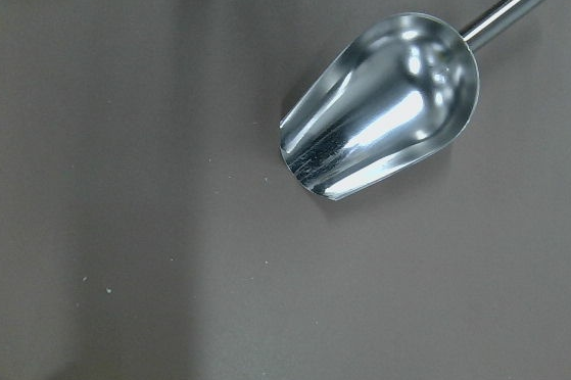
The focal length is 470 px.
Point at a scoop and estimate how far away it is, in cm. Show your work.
Position in the image: (385, 103)
Edge pixels: (381, 21), (472, 112)
Size in the image = sqrt((472 - 381)**2 + (112 - 21)**2) = 129 px
Actual size ~ 8.8 cm
Depth = focal length * actual size / size in the image = 470 * 8.8 / 129 = 32.1 cm
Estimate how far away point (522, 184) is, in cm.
37.5
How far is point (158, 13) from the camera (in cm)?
34.4
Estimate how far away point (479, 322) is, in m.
0.378
